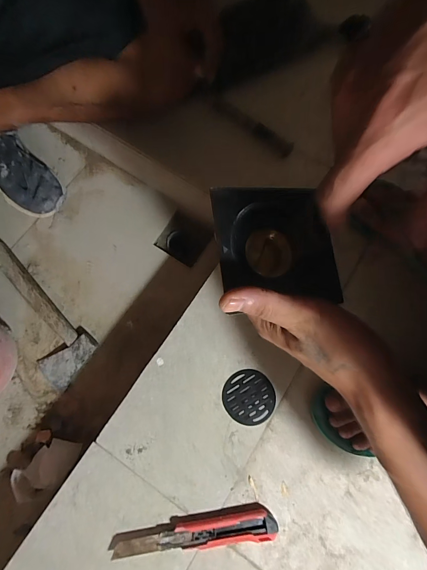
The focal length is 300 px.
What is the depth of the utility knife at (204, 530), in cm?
39.0
